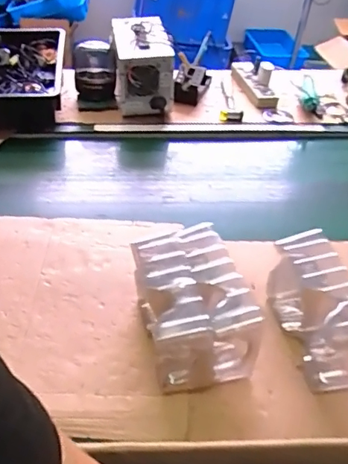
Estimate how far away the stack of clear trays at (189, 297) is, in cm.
68.8
